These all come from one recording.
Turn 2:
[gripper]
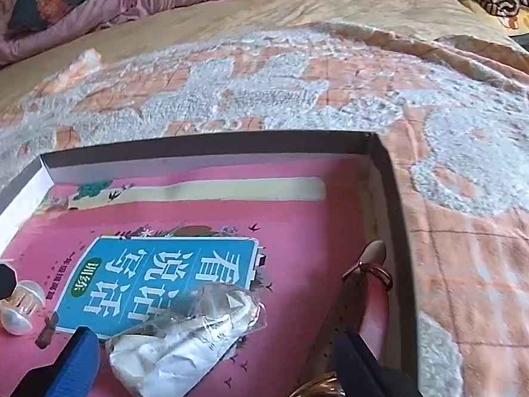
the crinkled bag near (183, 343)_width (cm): 3.5
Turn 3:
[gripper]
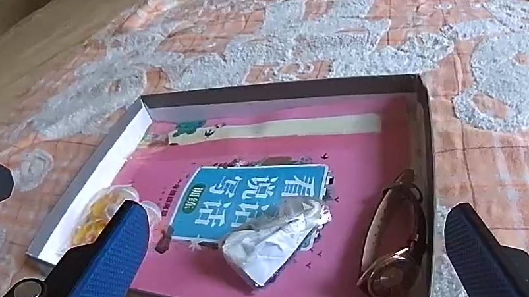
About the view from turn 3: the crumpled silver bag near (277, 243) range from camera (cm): 24.7
